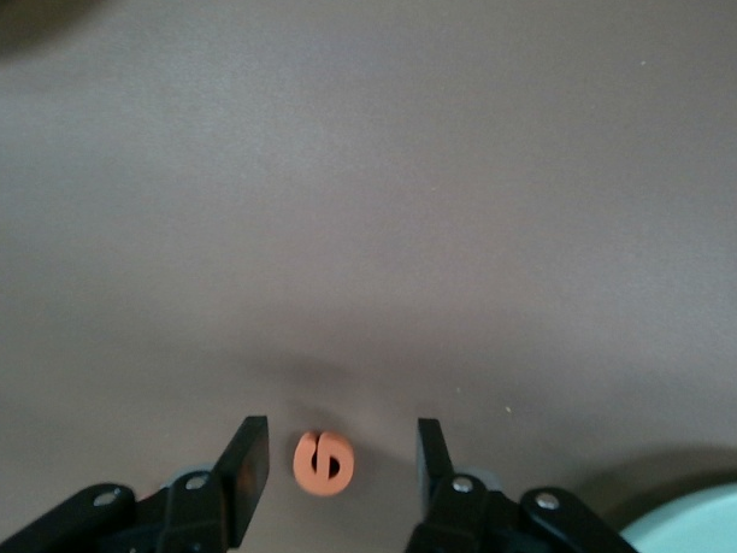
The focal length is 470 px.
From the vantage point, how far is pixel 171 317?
7.93 inches

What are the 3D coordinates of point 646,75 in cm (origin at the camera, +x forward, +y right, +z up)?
(19.0, 11.5, 8.4)

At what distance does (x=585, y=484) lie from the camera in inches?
8.01

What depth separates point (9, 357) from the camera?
0.204m

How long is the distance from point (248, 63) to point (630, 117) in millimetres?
161

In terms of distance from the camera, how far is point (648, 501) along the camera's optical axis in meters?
0.203

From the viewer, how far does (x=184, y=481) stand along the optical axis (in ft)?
0.380

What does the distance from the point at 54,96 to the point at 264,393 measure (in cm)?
15.3

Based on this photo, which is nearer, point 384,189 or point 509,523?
point 509,523

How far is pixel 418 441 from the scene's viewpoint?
14.4cm

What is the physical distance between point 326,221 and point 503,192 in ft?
0.247

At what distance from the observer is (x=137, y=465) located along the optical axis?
0.678 feet

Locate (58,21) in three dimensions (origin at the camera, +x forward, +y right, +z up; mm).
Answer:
(192, -128, 106)

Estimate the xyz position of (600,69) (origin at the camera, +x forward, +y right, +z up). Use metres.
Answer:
(0.190, 0.096, 0.086)

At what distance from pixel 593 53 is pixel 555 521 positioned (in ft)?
0.586

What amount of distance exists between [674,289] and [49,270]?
0.882 ft

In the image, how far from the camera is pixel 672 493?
0.664 ft

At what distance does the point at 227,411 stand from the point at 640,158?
0.679 ft

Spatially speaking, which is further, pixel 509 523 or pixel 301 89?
pixel 301 89

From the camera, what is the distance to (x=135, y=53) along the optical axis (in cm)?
19.3
